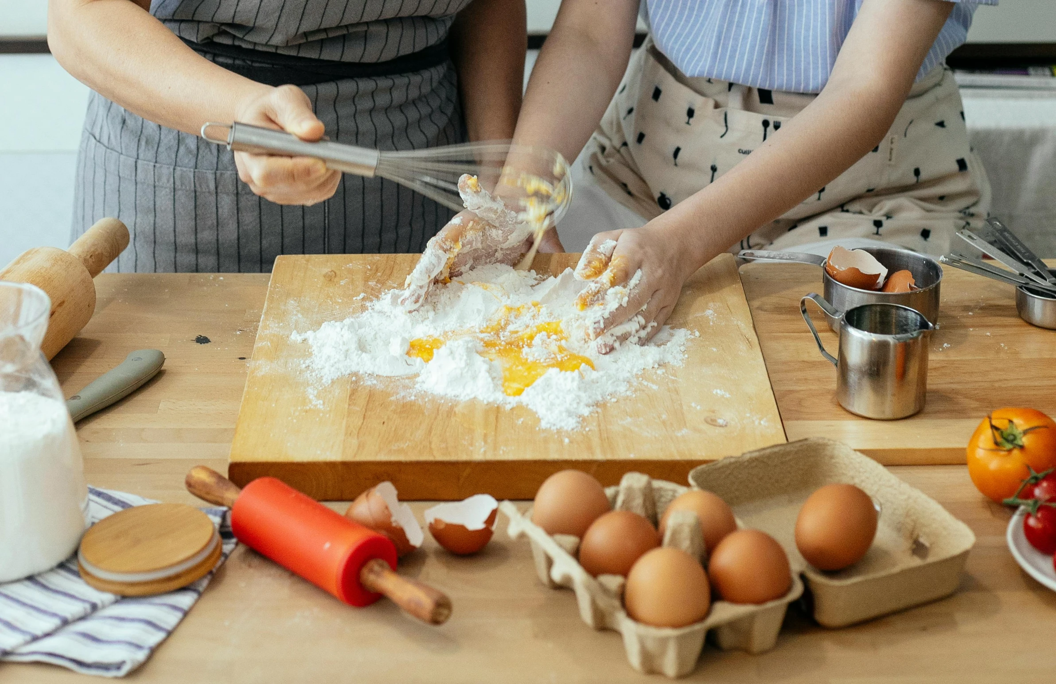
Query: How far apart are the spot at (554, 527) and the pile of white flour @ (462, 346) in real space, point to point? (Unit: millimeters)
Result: 218 millimeters
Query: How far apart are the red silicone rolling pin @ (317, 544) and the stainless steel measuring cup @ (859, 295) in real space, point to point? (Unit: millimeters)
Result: 421 millimeters
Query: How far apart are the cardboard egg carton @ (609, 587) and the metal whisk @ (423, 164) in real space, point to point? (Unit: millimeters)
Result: 457 millimeters
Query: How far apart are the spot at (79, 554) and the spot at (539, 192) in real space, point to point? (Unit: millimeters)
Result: 471 millimeters
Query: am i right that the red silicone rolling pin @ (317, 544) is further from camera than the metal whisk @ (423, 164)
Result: No
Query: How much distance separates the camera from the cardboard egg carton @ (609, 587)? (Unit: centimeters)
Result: 74.1 centimeters
